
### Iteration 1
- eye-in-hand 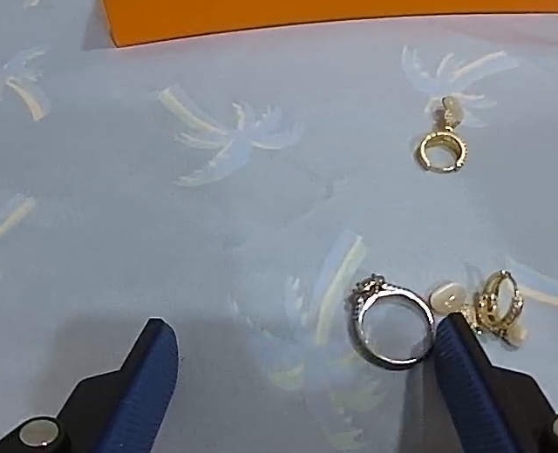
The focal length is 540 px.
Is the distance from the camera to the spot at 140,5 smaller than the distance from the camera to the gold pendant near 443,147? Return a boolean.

false

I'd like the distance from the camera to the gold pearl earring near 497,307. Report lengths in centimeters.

12.9

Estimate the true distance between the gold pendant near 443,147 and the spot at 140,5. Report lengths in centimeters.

12.4


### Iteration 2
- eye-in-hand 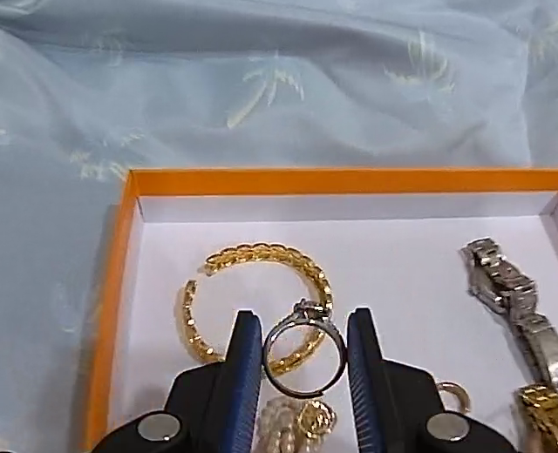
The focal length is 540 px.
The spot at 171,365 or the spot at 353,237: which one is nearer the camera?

spot at 171,365

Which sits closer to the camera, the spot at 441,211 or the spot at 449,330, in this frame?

spot at 449,330

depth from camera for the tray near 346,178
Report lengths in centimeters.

22.2

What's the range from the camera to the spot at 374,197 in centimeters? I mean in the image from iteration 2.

23.1

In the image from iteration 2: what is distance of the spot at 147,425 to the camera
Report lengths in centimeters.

8.3

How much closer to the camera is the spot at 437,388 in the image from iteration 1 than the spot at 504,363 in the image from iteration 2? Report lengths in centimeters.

7.6

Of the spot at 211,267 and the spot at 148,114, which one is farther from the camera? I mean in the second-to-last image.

spot at 148,114

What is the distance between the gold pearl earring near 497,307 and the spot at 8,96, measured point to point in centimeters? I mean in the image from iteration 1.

19.0

